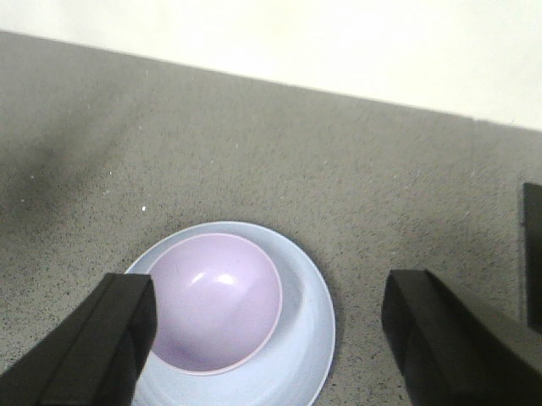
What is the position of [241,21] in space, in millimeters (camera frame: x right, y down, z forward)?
(-42, -238, 598)

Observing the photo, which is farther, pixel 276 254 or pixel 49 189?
pixel 49 189

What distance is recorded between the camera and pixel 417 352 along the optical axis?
91 millimetres

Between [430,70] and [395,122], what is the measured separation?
0.080 m

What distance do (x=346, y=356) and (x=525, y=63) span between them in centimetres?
40.7

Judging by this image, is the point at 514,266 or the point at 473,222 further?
the point at 473,222

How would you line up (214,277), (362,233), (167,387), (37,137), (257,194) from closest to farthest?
(167,387) < (214,277) < (362,233) < (257,194) < (37,137)

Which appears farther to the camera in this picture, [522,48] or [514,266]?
[522,48]

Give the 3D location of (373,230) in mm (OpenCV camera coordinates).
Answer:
(116, 48, 484)

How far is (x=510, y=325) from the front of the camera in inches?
3.30

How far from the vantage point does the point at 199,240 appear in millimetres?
419

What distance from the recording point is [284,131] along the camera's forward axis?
590 mm

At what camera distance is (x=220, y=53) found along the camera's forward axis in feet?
2.146

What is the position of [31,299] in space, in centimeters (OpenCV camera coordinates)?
(-25.0, 11.5, 44.2)

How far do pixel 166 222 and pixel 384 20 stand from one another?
0.366 meters

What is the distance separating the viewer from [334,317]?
389mm

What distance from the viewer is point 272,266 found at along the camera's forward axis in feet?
1.283

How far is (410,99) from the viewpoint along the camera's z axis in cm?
60.4

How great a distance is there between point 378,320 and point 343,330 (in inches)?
1.44

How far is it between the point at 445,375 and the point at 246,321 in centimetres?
35.0

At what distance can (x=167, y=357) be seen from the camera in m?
0.357

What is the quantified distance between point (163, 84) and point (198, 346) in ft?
1.400

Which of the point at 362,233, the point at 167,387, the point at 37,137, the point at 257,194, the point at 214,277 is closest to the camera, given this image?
the point at 167,387
